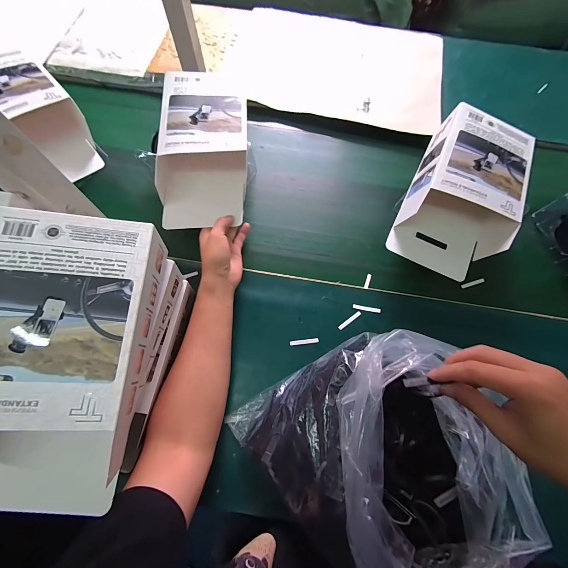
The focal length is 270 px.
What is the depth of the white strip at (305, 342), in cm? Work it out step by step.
Endpoints: (289, 343), (319, 340)
True span ~ 4.8 cm
Span in pixels = sqrt((319 - 289)**2 + (343 - 340)**2) = 30 px
Depth = focal length * true span / span in pixels = 270 * 4.8 / 30 = 43.2 cm
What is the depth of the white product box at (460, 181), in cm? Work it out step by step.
Endpoints: (505, 122), (435, 272)
True span ~ 26.4 cm
Span in pixels = sqrt((505 - 435)**2 + (272 - 122)**2) = 166 px
Depth = focal length * true span / span in pixels = 270 * 26.4 / 166 = 42.9 cm
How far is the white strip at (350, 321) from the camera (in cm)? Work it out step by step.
Endpoints: (338, 329), (360, 312)
True span ~ 4.6 cm
Span in pixels = sqrt((360 - 338)**2 + (329 - 312)**2) = 28 px
Depth = focal length * true span / span in pixels = 270 * 4.6 / 28 = 44.4 cm
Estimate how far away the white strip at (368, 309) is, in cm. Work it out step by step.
Endpoints: (352, 306), (381, 311)
True span ~ 5.0 cm
Span in pixels = sqrt((381 - 352)**2 + (311 - 306)**2) = 29 px
Depth = focal length * true span / span in pixels = 270 * 5.0 / 29 = 46.6 cm
